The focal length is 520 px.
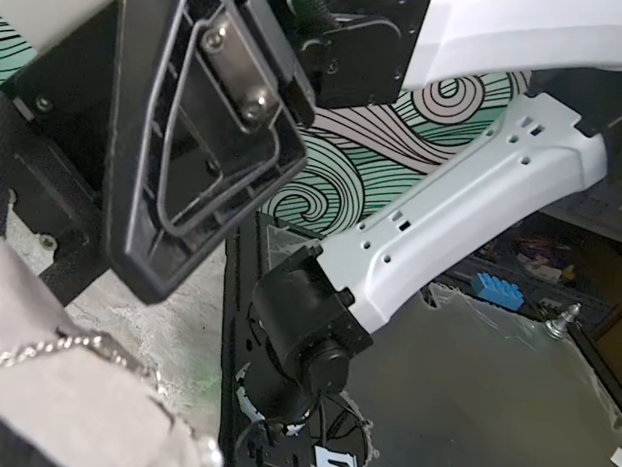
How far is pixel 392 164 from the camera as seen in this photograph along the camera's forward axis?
74.6cm

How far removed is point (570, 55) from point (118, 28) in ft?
0.92

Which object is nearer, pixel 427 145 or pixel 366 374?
pixel 366 374

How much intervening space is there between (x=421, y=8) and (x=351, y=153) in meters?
0.48

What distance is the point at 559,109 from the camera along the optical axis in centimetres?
41.6

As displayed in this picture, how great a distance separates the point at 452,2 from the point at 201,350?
0.37m

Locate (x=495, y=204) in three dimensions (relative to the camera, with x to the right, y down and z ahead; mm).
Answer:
(121, -20, 415)

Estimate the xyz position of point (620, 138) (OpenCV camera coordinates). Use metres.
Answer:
(0.188, -0.059, 0.399)

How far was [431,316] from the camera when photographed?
75.3 cm

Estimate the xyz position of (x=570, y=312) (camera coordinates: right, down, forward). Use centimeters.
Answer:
(33.8, 9.8, 85.3)

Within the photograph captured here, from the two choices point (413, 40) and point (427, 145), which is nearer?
point (413, 40)

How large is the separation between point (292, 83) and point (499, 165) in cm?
28.5

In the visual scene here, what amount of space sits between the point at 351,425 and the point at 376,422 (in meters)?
0.03

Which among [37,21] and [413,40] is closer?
[37,21]

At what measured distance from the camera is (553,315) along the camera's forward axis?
904 millimetres

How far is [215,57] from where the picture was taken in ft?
0.45

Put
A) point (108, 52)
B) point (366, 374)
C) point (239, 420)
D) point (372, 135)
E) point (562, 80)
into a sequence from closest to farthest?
1. point (108, 52)
2. point (562, 80)
3. point (239, 420)
4. point (366, 374)
5. point (372, 135)

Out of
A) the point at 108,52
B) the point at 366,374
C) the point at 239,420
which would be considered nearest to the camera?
the point at 108,52

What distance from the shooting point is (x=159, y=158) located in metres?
0.12

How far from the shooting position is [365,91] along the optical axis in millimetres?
253

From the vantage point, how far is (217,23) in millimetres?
135

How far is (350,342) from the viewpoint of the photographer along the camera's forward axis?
0.43 m

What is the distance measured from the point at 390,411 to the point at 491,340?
24.6 centimetres
